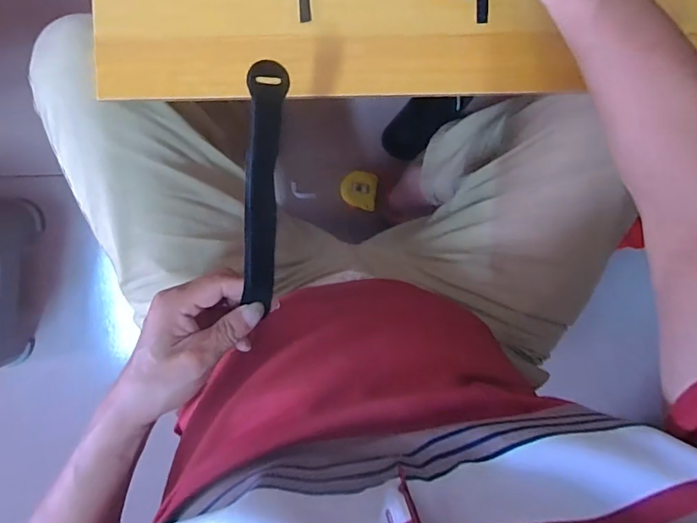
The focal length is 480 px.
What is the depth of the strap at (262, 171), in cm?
33.9
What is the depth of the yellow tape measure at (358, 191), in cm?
89.1
